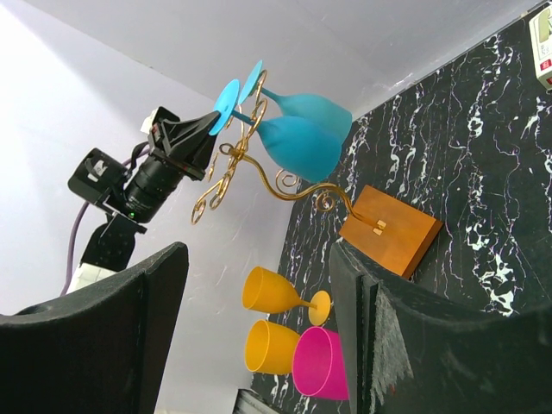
So how far away from us is point (18, 118) in this picture, in m?
Answer: About 0.755 metres
Please identify which of point (191, 79) and point (404, 350) is nearest the camera.
Answer: Point (404, 350)
From where this photo was taken, how far away is point (190, 226), in m?
Answer: About 0.889 metres
What depth does the camera see point (81, 266) at, in m?
Answer: About 0.443 metres
What's the 3D distance point (190, 226) to point (191, 79), in m?
Answer: About 0.404 metres
Could you estimate how far point (483, 95) is from the camera, in m?
Answer: About 0.552 metres
